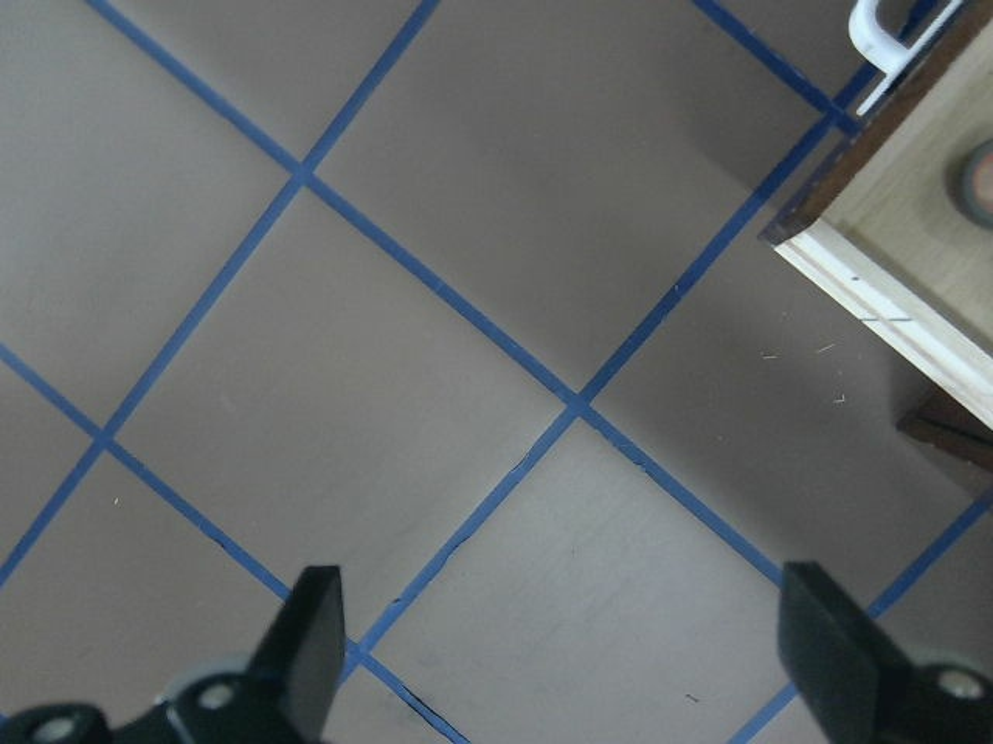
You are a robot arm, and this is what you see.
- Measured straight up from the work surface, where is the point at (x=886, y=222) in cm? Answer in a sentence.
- Relative to the work surface, the height of the point at (x=886, y=222) is 11.5 centimeters.
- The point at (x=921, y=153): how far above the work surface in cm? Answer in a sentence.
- The point at (x=921, y=153) is 11.9 centimeters above the work surface.
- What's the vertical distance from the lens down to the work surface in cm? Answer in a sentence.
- The camera is 46.8 centimeters above the work surface.
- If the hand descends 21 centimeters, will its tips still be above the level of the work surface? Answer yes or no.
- yes
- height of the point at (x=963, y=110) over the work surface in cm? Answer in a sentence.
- Measured up from the work surface, the point at (x=963, y=110) is at 11.9 centimeters.
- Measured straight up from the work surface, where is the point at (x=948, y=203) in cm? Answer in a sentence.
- Measured up from the work surface, the point at (x=948, y=203) is at 11.8 centimeters.
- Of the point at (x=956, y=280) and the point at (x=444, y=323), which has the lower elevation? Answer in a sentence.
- Of the point at (x=956, y=280) and the point at (x=444, y=323), the point at (x=444, y=323) is lower.
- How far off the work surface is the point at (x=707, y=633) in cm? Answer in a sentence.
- The point at (x=707, y=633) is 0.0 centimeters above the work surface.
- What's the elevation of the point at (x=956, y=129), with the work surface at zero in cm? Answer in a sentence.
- Measured up from the work surface, the point at (x=956, y=129) is at 11.9 centimeters.
